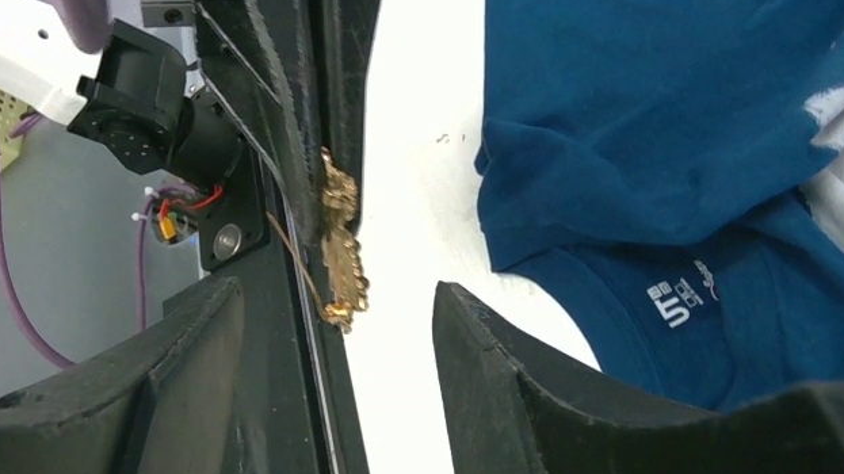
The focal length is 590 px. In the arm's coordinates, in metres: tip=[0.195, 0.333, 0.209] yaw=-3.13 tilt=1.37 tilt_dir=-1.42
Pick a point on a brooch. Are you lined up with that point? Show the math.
Brooch: at (338, 241)
Going straight down, the gripper lands at: (335, 291)
Error right in the image: about 0.005 m
Error up in the image: about 0.010 m
Image right, in the arm's axes = (cos(yaw), sin(yaw)) = (cos(-3.13), sin(-3.13)) = (-1.000, -0.012)
Image up, in the arm's axes = (-sin(yaw), cos(yaw)) = (0.012, -1.000)
Move = error right * image right + error up * image up = 0.005 * (-1.000, -0.012) + 0.010 * (0.012, -1.000) = (-0.005, -0.010) m
Goal = tip + move = (0.195, 0.333) + (-0.005, -0.010) = (0.190, 0.323) m
Distance to move = sqrt((-0.005)^2 + (-0.010)^2) = 0.011 m
Lined up (within 0.02 m)? 0.011 < 0.02, so yes
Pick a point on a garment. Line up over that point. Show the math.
Garment: at (659, 99)
Going straight down, the gripper lands at: (335, 291)
Error right in the image: about 0.079 m
Error up in the image: about 0.148 m
Image right, in the arm's axes = (cos(yaw), sin(yaw)) = (cos(-3.13), sin(-3.13)) = (-1.000, -0.012)
Image up, in the arm's axes = (-sin(yaw), cos(yaw)) = (0.012, -1.000)
Move = error right * image right + error up * image up = 0.079 * (-1.000, -0.012) + 0.148 * (0.012, -1.000) = (-0.077, -0.149) m
Goal = tip + move = (0.195, 0.333) + (-0.077, -0.149) = (0.118, 0.184) m
Distance to move = sqrt((-0.077)^2 + (-0.149)^2) = 0.168 m
Lined up before the move (within 0.02 m)? 0.168 >= 0.02, so no
